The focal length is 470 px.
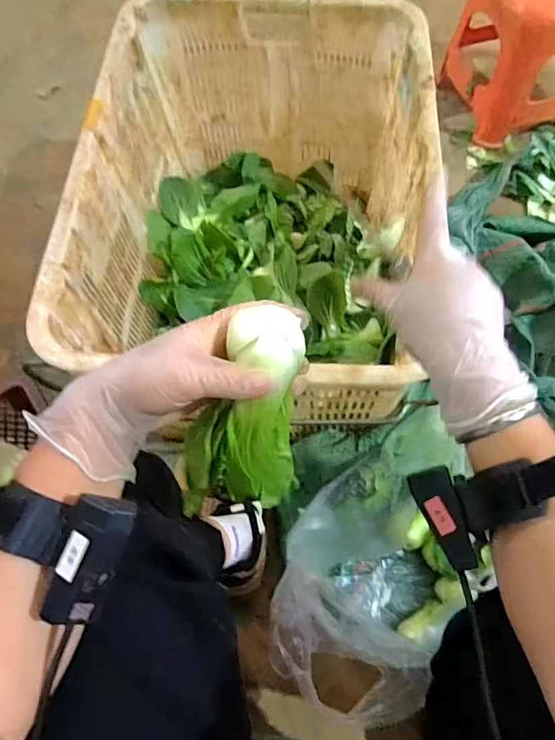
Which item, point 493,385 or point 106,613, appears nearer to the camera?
point 493,385

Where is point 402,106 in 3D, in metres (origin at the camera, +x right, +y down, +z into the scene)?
(0.208, -0.431, 0.808)

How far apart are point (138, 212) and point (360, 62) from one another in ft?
1.531

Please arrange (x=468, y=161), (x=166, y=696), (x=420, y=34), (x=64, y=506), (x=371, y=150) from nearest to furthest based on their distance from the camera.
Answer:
(x=64, y=506) < (x=166, y=696) < (x=420, y=34) < (x=371, y=150) < (x=468, y=161)

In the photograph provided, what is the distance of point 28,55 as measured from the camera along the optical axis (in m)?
1.341

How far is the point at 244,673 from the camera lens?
675 millimetres

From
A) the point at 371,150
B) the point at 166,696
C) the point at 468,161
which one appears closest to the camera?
the point at 166,696

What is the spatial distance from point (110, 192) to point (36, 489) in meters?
0.544

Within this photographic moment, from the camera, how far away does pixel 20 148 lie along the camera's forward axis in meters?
1.202

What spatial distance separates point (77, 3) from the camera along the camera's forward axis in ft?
4.706

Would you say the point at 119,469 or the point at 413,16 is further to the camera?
the point at 413,16

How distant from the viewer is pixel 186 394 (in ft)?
0.960

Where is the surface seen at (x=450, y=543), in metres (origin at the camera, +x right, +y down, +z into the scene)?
(0.115, 0.116, 0.299)

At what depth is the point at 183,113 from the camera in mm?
960

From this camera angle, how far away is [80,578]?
0.255 metres

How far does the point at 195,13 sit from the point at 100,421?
804 millimetres

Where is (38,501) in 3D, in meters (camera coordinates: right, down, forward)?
(-0.138, 0.077, 0.278)

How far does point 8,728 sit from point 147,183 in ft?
2.612

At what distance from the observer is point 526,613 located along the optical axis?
26.1cm

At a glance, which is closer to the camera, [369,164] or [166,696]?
[166,696]

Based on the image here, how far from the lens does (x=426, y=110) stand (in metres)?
0.672

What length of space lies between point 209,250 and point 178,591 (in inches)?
23.91

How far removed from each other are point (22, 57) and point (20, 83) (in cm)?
9.9
